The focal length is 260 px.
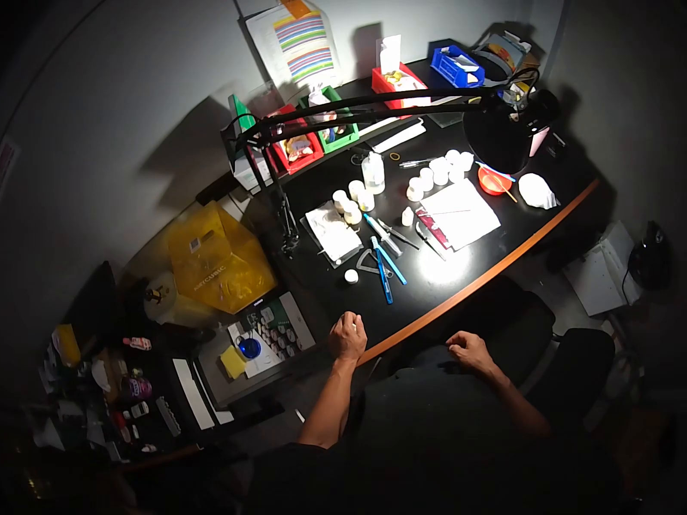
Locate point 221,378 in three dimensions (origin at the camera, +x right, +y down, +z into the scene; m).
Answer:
(-0.466, 0.451, 0.842)

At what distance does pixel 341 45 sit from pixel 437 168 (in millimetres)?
465

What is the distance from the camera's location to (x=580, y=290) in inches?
41.38

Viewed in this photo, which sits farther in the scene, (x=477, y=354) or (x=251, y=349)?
(x=251, y=349)

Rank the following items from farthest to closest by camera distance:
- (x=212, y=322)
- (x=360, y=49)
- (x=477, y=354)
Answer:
1. (x=212, y=322)
2. (x=360, y=49)
3. (x=477, y=354)

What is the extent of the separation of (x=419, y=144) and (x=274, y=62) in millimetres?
552

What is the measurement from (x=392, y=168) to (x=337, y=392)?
0.670m

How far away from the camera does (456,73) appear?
62.8 centimetres

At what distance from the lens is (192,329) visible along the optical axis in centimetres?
81.3

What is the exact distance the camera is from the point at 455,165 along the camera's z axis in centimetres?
72.0

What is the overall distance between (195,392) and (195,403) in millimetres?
65

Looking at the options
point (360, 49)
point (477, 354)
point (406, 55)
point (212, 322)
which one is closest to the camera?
point (477, 354)

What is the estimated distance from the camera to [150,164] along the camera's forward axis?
56.9 cm

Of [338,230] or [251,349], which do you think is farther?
[251,349]

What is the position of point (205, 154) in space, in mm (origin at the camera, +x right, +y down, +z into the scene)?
(-395, -295, 636)

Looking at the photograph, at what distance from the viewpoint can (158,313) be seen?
26.83 inches

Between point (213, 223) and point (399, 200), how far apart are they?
533 millimetres

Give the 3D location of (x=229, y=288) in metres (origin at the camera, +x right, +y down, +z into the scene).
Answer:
(-0.415, 0.111, 0.894)

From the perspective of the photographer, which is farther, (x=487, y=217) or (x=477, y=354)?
(x=487, y=217)

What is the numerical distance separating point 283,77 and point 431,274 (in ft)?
2.196

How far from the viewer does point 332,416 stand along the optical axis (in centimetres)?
44.6

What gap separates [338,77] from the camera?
0.646 m

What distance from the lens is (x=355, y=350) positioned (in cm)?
59.5
